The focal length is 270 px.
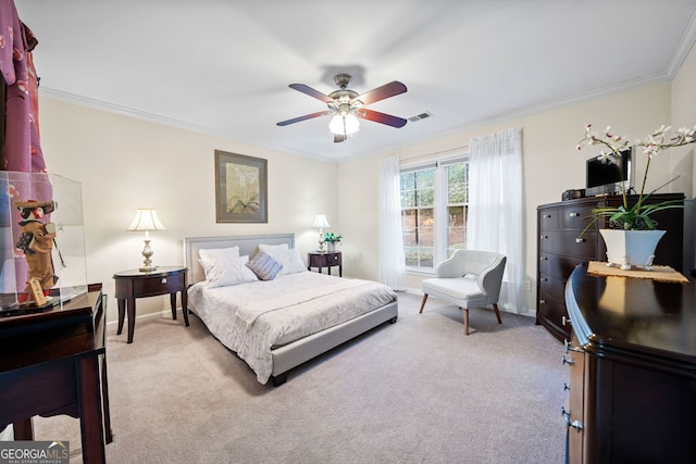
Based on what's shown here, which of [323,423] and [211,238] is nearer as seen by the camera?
[323,423]

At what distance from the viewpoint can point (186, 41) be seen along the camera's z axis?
2055mm

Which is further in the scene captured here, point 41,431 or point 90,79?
point 90,79

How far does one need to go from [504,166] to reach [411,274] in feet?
7.38

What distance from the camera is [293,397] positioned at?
6.49 feet

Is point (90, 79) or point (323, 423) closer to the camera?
point (323, 423)

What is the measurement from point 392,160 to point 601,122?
107 inches

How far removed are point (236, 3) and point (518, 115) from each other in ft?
11.1

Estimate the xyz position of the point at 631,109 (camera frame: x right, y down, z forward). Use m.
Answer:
(2.92, -1.27, 2.80)

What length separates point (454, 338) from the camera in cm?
291

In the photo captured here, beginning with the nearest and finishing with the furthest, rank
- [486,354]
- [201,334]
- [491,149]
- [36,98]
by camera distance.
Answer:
[36,98], [486,354], [201,334], [491,149]

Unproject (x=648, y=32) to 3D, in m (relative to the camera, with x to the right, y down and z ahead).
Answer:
(2.24, -1.49, 2.03)

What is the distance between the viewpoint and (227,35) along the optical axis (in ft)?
6.55

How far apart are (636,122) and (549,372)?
2.67 meters

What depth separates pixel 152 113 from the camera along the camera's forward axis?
335 cm

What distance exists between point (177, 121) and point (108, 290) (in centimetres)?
226

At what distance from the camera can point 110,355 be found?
8.43 feet

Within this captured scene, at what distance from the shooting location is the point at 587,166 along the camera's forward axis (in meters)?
2.72

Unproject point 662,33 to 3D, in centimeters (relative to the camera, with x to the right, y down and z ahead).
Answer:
(236, -149, 204)

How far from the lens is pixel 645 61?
2383 mm

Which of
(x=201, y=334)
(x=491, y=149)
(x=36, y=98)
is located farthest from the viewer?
(x=491, y=149)

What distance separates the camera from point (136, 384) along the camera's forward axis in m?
2.14

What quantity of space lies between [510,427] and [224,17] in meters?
3.21
